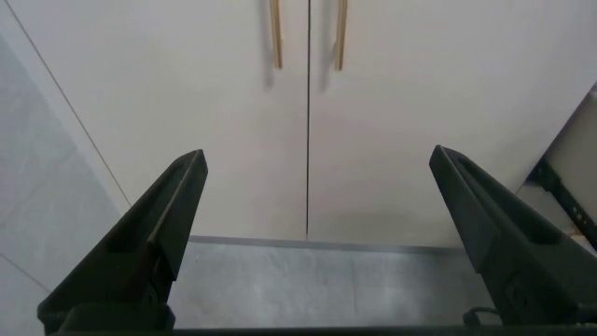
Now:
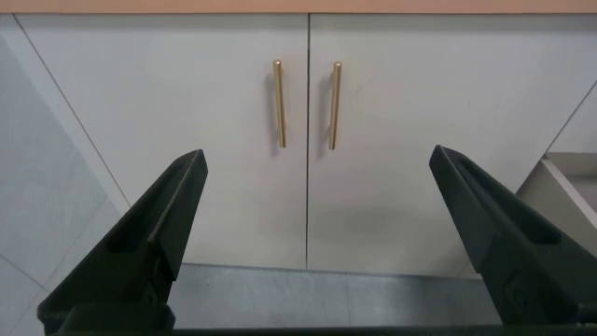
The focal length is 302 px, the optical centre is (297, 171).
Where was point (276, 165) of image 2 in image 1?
[271, 101]
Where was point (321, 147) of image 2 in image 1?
[325, 72]
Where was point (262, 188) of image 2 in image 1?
[255, 132]
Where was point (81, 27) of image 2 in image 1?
out of view
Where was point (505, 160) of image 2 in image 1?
[543, 91]
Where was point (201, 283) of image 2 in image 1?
[190, 259]
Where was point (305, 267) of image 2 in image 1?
[305, 238]
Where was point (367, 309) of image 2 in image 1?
[374, 287]
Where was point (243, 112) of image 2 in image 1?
[231, 23]
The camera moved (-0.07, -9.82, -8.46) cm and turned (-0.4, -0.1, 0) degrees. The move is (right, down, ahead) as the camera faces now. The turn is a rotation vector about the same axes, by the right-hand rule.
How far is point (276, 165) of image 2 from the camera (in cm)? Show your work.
Match in image 1: (271, 101)
Lens distortion: small
Without the rotation = (271, 101) rotated by (0.4, 0.1, 0) degrees = (271, 99)
Parallax in y = 99 - 165 = -66 px
Pixels from centre = 99 - 171 = -72 px
Depth = (focal length * move down - pixels from centre * move ahead) / parallax = (302 * (-9.82) - (-72) * (-8.46)) / (-66) = (-2965.64 - 609.12) / (-66) = -3574.76 / (-66) = 54.2 cm
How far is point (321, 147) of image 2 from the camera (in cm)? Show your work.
Match in image 1: (325, 72)
Lens distortion: small
Without the rotation = (325, 72) rotated by (0.4, 0.1, 0) degrees = (326, 70)
Parallax in y = 70 - 147 = -77 px
Pixels from centre = 70 - 171 = -101 px
Depth = (focal length * move down - pixels from centre * move ahead) / parallax = (302 * (-9.82) - (-101) * (-8.46)) / (-77) = (-2965.64 - 854.46) / (-77) = -3820.1 / (-77) = 49.6 cm
